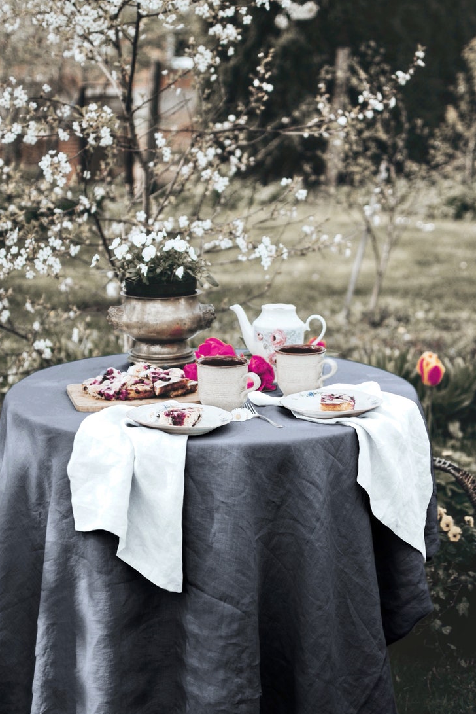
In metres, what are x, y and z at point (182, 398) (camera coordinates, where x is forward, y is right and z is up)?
(1.89, -0.14, -0.10)

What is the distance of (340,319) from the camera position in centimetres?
677

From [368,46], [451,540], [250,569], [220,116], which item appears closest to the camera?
[250,569]

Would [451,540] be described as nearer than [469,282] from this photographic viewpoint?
Yes

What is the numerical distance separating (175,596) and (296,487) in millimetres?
357

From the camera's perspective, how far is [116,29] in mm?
3011

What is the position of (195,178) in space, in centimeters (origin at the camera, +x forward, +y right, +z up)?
(374, -22, 90)

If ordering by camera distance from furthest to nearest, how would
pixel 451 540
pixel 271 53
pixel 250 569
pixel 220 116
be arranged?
pixel 220 116 > pixel 271 53 > pixel 451 540 > pixel 250 569

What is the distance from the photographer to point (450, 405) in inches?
157

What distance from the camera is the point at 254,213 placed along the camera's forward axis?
333 centimetres

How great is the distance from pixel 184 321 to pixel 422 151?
27.0ft

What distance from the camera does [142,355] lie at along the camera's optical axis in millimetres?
2159

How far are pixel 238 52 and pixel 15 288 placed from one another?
4107 millimetres

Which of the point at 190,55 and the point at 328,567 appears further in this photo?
the point at 190,55

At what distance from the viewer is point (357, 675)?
1.70m

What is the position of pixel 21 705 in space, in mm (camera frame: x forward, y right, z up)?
(1790, -519, -834)

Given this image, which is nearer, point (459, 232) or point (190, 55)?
point (190, 55)

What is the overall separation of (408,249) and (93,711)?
27.6ft

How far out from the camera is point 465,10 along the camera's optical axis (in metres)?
9.91

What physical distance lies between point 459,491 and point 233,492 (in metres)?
1.86

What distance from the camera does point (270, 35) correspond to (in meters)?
9.41

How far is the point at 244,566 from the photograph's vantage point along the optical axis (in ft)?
5.07

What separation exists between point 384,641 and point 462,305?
21.0 feet
